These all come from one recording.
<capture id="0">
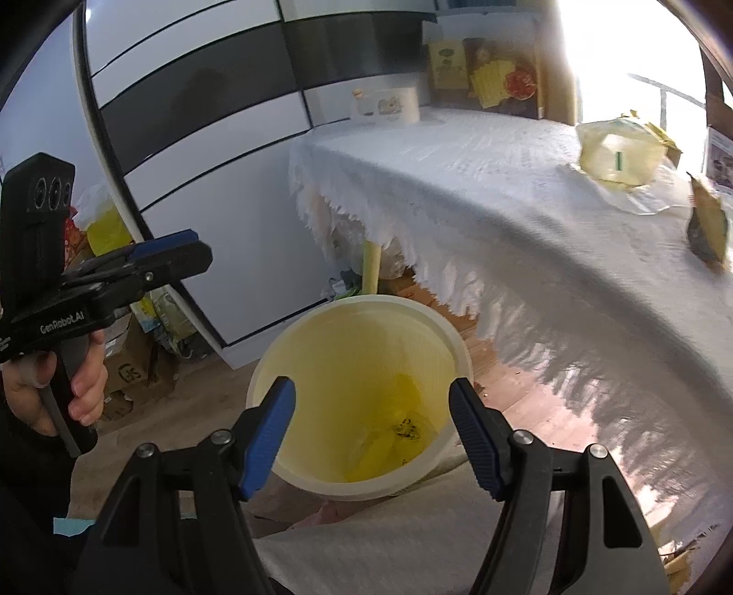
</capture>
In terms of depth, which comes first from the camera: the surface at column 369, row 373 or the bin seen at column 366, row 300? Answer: the bin seen at column 366, row 300
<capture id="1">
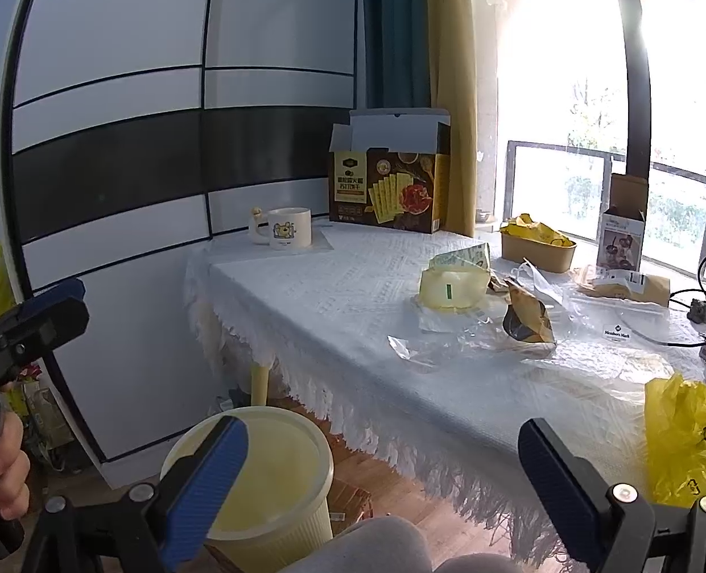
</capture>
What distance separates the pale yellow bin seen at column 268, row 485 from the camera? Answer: 48.2 centimeters
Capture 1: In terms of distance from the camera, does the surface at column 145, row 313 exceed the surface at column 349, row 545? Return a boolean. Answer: true
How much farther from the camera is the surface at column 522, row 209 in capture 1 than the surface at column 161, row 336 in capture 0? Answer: 140.0 centimeters
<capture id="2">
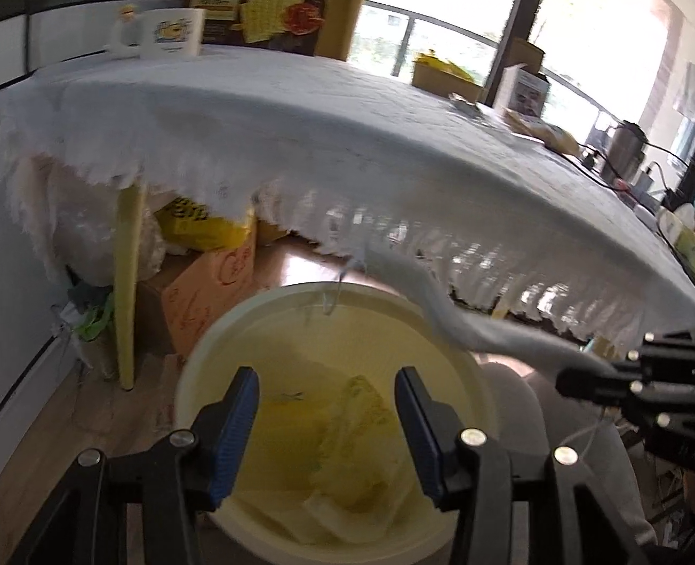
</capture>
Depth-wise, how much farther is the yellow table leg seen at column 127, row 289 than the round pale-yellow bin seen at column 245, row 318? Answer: 25.4 centimeters
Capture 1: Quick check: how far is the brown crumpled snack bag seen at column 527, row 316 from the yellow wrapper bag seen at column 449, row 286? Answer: 12.0 centimeters
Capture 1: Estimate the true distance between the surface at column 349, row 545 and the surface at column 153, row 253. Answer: 84.6 centimeters
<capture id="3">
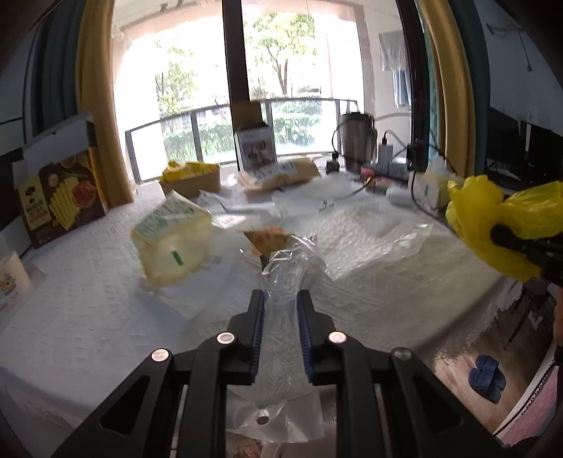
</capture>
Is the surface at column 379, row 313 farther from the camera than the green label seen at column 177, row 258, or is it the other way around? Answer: the green label seen at column 177, row 258
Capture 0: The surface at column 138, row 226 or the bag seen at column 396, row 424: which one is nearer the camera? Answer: the bag seen at column 396, row 424
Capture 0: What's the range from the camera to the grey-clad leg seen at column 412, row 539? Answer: 16.9 centimeters
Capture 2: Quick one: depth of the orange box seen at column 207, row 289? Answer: 74.8 centimeters
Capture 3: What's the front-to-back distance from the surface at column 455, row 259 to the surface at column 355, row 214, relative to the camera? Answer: 12.6 centimeters
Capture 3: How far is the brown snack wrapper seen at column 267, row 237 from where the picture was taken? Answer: 20.0 centimeters
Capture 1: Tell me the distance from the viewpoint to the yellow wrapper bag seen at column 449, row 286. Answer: 42.8 centimeters
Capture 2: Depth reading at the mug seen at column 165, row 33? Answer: 29.8 centimeters
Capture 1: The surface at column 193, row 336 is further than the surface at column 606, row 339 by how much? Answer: 61.8 centimeters
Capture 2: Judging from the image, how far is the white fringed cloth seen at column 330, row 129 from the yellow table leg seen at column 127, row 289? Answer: 49.0 centimeters
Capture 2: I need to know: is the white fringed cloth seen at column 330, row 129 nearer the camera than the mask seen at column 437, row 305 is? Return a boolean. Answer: false
